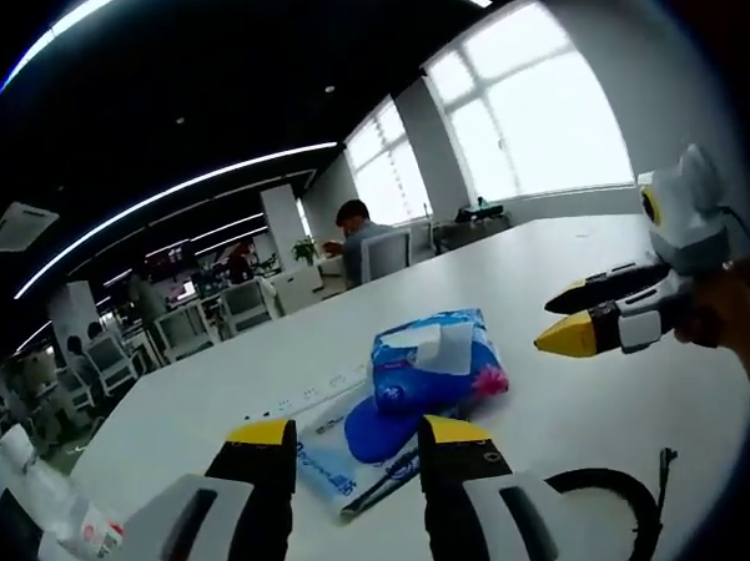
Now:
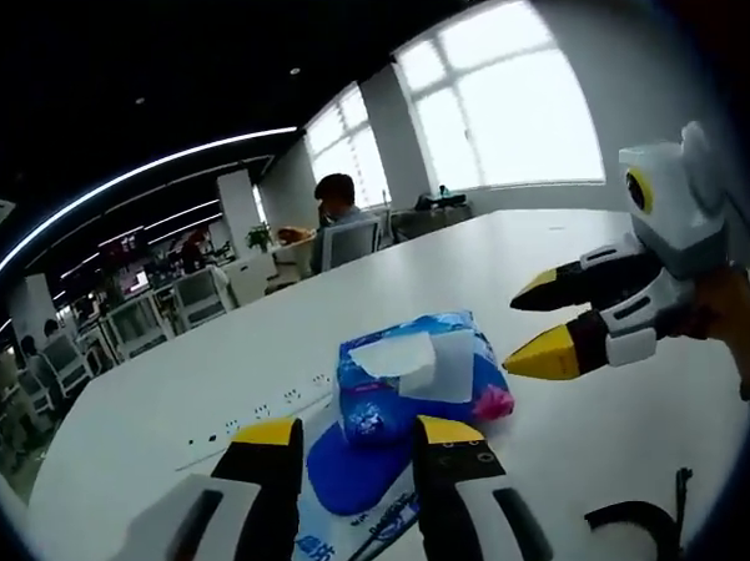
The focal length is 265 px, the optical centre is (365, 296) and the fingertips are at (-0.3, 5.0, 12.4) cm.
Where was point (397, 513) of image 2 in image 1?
[409, 459]
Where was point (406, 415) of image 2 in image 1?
[421, 386]
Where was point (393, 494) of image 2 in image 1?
[408, 446]
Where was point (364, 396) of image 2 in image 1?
[391, 371]
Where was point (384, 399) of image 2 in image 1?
[406, 373]
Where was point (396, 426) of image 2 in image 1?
[414, 394]
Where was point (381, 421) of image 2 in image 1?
[402, 390]
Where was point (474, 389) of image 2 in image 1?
[473, 367]
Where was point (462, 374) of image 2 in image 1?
[462, 356]
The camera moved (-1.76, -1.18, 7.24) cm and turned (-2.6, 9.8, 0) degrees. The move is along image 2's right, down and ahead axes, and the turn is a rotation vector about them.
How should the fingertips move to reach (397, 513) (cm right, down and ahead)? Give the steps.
Same point in image 1: (409, 459)
Lens distortion: too large to triangulate
Depth by eye ≈ 13.1 cm
Right of the camera ≈ 2.1 cm
Down from the camera ≈ 14.4 cm
From the fingertips = (right, down, depth) − fingertips = (2.1, 14.4, 13.1) − (-0.3, 5.0, 12.4) = (2.4, 9.4, 0.7) cm
Between the fingers? no
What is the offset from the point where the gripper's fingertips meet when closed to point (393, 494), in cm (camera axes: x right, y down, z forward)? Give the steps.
Same point in image 1: (408, 446)
Lens distortion: too large to triangulate
Depth by eye ≈ 14.7 cm
Right of the camera ≈ 2.0 cm
Down from the camera ≈ 13.9 cm
From the fingertips = (right, down, depth) − fingertips = (2.0, 13.9, 14.7) − (-0.3, 5.0, 12.4) = (2.3, 8.9, 2.3) cm
Between the fingers? no
